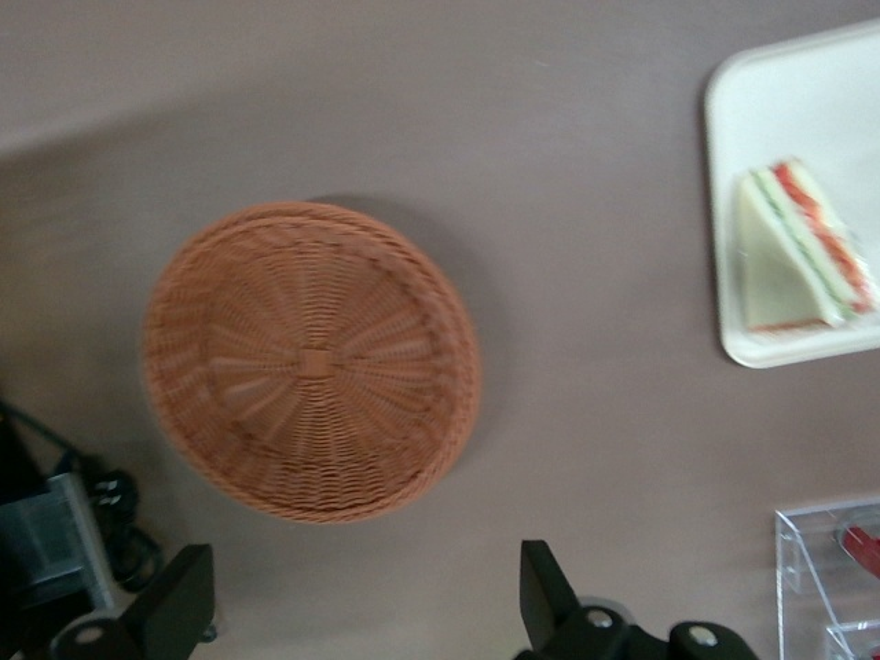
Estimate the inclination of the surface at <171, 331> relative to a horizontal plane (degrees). 60°
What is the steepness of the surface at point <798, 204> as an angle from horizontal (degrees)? 47°
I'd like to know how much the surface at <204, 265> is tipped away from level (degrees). 61°
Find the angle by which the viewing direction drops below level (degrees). 74°
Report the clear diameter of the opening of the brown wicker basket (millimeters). 274 mm
